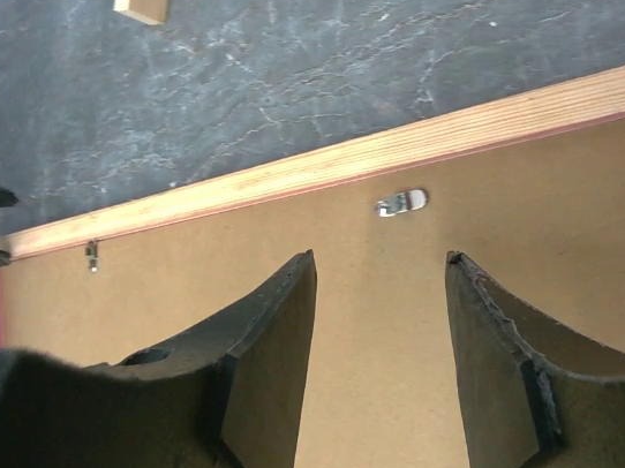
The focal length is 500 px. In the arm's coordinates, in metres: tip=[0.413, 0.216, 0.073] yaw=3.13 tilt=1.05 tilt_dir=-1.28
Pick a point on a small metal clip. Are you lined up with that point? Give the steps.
Small metal clip: pixel (409, 199)
Going straight down, the gripper lands at: (449, 259)
Offset right in the picture ~ -0.016 m
Offset up in the picture ~ 0.025 m
Picture right, in the arm's axes = (cos(yaw), sin(yaw)) = (cos(3.13), sin(3.13)) = (-1.000, 0.012)
Picture up, in the arm's axes = (-sin(yaw), cos(yaw)) = (-0.012, -1.000)
Move = offset right * picture right + offset up * picture up = -0.016 * (-1.000, 0.012) + 0.025 * (-0.012, -1.000) = (0.016, -0.025) m
Target = tip + move = (0.413, 0.216) + (0.016, -0.025) = (0.429, 0.191) m
Length of the move = sqrt(0.016**2 + (-0.025)**2) = 0.030 m
Lined up (within 0.02 m)? 0.030 >= 0.02, so no
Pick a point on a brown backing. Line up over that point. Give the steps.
Brown backing: pixel (544, 205)
Going straight down, the gripper lands at: (449, 259)
Offset right in the picture ~ 0.039 m
Offset up in the picture ~ 0.020 m
Picture right, in the arm's axes = (cos(yaw), sin(yaw)) = (cos(3.13), sin(3.13)) = (-1.000, 0.012)
Picture up, in the arm's axes = (-sin(yaw), cos(yaw)) = (-0.012, -1.000)
Move = offset right * picture right + offset up * picture up = 0.039 * (-1.000, 0.012) + 0.020 * (-0.012, -1.000) = (-0.039, -0.020) m
Target = tip + move = (0.413, 0.216) + (-0.039, -0.020) = (0.374, 0.196) m
Length of the move = sqrt((-0.039)**2 + (-0.020)**2) = 0.044 m
Already lined up (within 0.02 m)? 0.044 >= 0.02, so no
